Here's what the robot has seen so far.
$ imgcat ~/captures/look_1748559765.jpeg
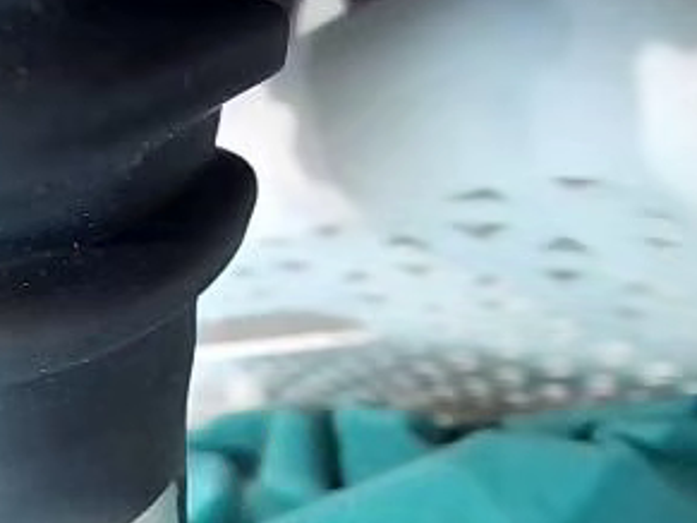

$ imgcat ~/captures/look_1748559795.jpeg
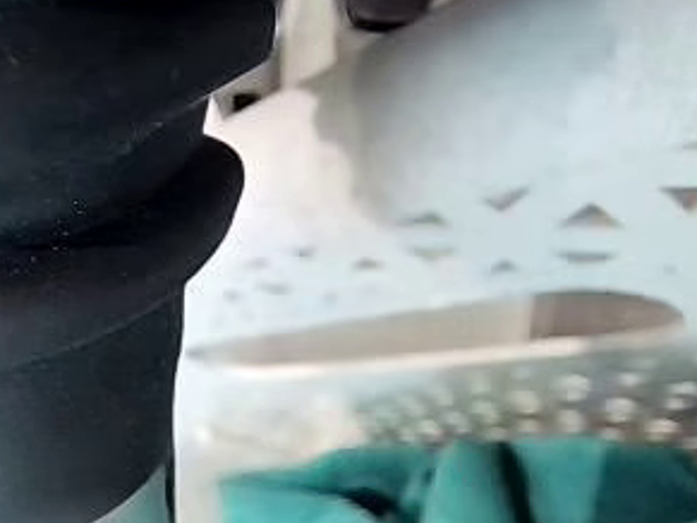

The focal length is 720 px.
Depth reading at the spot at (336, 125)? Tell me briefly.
Approximately 11 cm.
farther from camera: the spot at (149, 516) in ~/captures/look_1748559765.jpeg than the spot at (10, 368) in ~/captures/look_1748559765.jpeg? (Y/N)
Y.
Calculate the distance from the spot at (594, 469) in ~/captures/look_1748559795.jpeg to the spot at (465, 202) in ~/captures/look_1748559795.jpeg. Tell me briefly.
12 cm or so.
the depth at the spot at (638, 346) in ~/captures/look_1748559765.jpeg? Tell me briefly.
Somewhere near 17 cm.
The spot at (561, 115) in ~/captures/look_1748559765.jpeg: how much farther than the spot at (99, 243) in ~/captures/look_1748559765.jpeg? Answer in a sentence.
My estimate is 4 cm.
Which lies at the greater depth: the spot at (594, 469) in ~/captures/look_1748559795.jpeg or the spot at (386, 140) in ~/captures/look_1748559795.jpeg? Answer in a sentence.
The spot at (594, 469) in ~/captures/look_1748559795.jpeg sits farther back.
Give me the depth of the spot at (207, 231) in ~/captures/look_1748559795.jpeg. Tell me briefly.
Around 7 cm.
